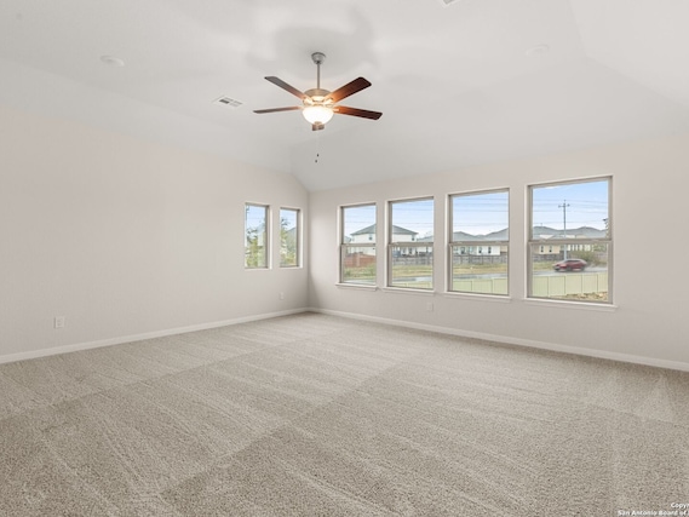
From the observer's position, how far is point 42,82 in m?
3.76

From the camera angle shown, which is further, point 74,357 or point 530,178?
point 530,178

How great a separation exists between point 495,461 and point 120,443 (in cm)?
229

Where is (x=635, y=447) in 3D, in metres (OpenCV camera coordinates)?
(1.81, 1.18, 2.32)

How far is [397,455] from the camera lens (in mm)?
2180

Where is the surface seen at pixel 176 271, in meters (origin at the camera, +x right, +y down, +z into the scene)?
(-2.44, 0.19, 5.15)

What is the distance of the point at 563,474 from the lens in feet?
6.65

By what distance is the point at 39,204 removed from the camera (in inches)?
154

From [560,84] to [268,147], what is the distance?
13.9 feet

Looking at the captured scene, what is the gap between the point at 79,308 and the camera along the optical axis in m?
4.25

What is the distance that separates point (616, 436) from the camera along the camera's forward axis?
2.45 m

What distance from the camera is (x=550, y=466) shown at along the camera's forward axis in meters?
2.09

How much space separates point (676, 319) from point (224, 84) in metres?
5.37

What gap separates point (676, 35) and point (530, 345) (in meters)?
3.44

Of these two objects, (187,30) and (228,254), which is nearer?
(187,30)

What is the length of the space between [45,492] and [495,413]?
282 centimetres

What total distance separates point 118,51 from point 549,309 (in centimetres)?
548

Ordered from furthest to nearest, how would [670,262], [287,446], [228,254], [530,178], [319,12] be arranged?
[228,254] → [530,178] → [670,262] → [319,12] → [287,446]

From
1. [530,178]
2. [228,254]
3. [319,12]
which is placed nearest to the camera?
[319,12]

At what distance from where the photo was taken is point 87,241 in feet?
14.1

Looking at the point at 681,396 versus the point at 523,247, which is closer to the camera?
the point at 681,396

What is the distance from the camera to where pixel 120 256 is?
4587 mm

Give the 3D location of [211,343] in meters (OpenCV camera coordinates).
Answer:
(-1.75, 1.11, 4.68)
